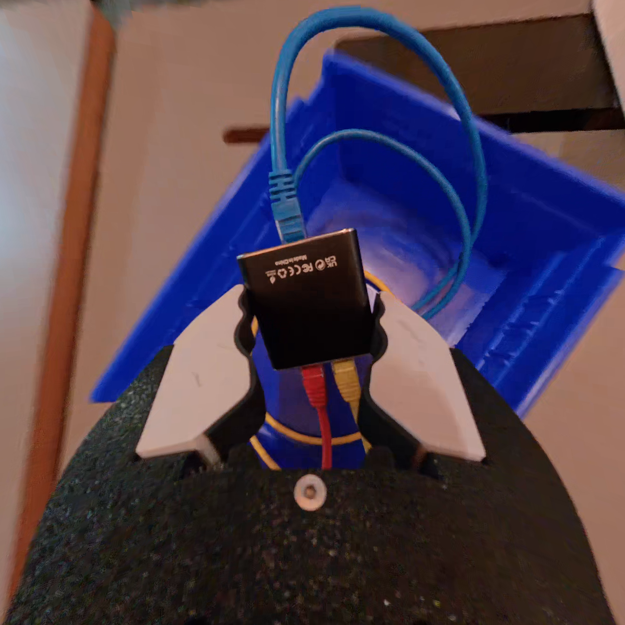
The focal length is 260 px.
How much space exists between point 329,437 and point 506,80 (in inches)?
13.97

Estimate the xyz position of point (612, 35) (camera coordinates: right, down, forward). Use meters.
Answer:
(0.268, -0.247, 0.234)

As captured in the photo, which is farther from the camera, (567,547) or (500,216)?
(500,216)

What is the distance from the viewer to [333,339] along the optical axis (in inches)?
4.82

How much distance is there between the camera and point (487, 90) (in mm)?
251

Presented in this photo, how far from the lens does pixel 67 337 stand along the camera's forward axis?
0.978 feet

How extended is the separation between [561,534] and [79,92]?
490mm

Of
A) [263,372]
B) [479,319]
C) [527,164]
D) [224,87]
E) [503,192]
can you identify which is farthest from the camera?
[224,87]

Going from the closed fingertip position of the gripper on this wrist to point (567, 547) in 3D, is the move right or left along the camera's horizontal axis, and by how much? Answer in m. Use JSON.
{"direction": "right", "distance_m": 0.045}

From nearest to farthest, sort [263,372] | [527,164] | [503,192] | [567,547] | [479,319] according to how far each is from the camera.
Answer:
[567,547]
[527,164]
[503,192]
[479,319]
[263,372]

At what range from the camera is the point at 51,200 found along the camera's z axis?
0.951 feet

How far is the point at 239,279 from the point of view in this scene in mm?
225

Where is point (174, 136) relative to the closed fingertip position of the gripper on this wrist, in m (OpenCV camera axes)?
(-0.158, -0.193, 0.160)

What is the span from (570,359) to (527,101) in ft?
0.783

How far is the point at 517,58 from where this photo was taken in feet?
0.819

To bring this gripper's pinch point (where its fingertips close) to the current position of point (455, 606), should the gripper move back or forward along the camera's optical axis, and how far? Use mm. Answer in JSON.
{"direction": "back", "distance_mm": 106}

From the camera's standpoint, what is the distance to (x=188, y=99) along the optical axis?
0.304m

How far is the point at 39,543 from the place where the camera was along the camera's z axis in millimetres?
46

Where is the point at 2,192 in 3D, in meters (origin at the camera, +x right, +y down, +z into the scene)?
(-0.357, -0.139, 0.302)

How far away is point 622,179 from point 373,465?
342 mm

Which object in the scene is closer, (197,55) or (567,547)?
(567,547)

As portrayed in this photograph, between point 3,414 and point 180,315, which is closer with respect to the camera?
point 180,315

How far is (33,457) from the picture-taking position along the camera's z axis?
0.902 feet

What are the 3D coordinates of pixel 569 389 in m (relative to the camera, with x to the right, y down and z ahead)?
(0.216, 0.065, 0.220)

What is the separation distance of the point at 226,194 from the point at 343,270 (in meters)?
0.108

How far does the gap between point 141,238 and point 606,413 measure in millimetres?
474

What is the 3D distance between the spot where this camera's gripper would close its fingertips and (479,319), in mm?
167
